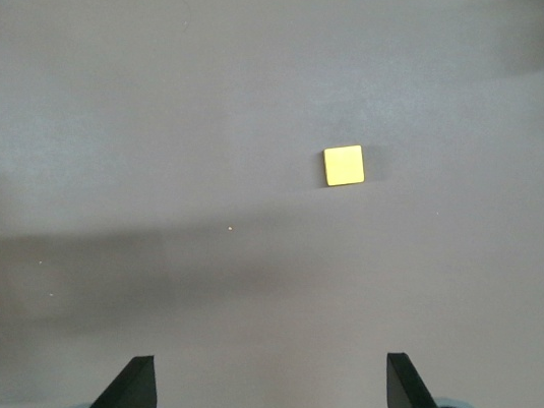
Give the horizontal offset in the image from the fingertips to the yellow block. The TCP must translate sideways to align with the yellow block, by 7.6 cm to the right.
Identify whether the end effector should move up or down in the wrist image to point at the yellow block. To be aimed dead at the yellow block, I should move in my camera view up.
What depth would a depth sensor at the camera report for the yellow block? The distance between the camera and the yellow block comes out to 52.8 cm.
